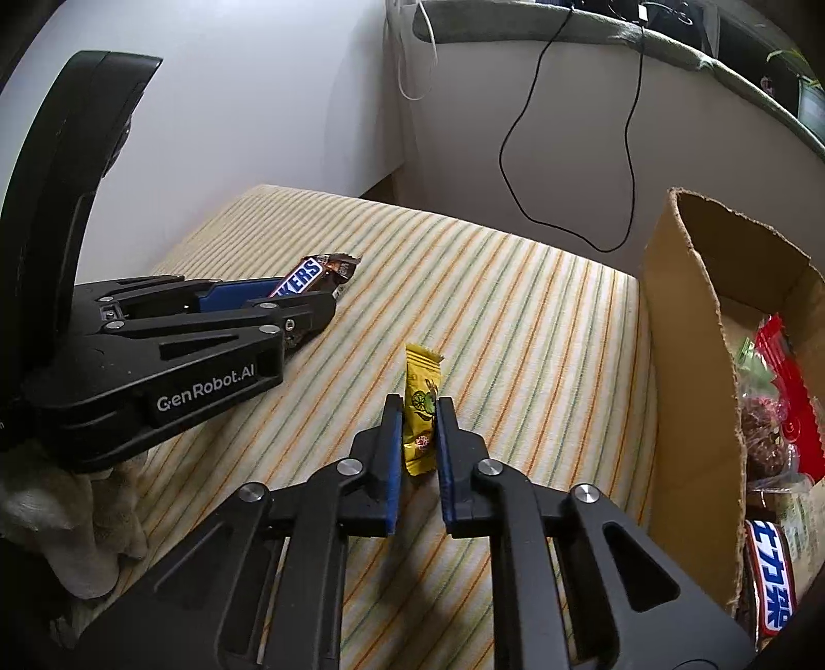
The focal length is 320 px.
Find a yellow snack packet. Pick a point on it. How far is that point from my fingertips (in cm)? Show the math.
Where the fingertips would meet: pixel (417, 413), depth: about 12.9 cm
Yellow snack packet: pixel (422, 361), depth: about 12.1 cm
Forward = object depth - fingertip depth = 12.1 - 12.9 = -0.8 cm
Right of the fingertips: about 0.2 cm
Down from the fingertips: about -2.3 cm
Straight-line distance = sqrt(forward^2 + right^2 + down^2) = sqrt((-0.8)^2 + 0.2^2 + (-2.3)^2) = 2.4 cm
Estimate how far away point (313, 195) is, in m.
0.249
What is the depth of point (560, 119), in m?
0.339
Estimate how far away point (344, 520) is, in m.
0.063
